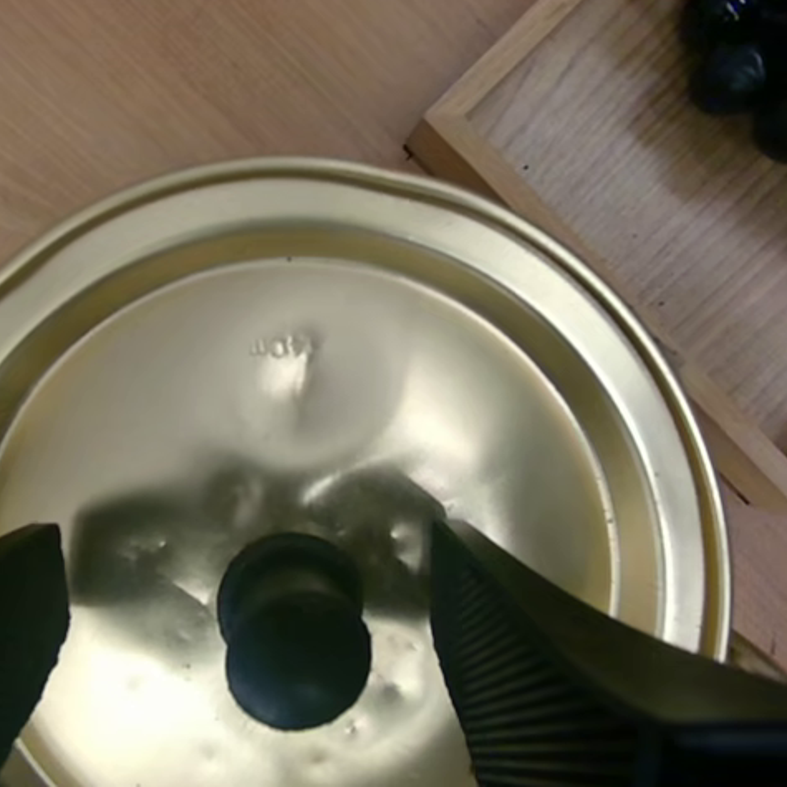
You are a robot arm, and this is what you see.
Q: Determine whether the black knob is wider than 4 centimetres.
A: No
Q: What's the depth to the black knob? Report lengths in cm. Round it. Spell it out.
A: Ten centimetres
